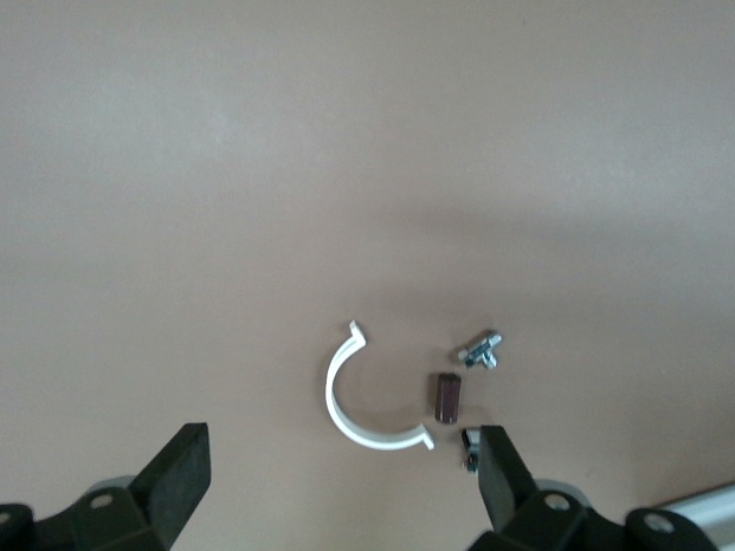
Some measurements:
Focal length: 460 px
Q: How far into the scene is the spot at pixel (195, 73), counting from the camera?
A: Approximately 509 mm.
Q: From this vantage point, how far off is the spot at pixel (361, 238)?
A: Roughly 558 mm from the viewpoint.
Q: I'd like the distance from the camera to the spot at pixel (103, 300).
A: Looks like 560 mm.
Q: Can you tell if the spot at pixel (431, 377) is closer to the camera than the spot at pixel (178, 39)?
A: no
Q: Less than 300 mm from the camera: is that where the spot at pixel (521, 279) is?
A: no
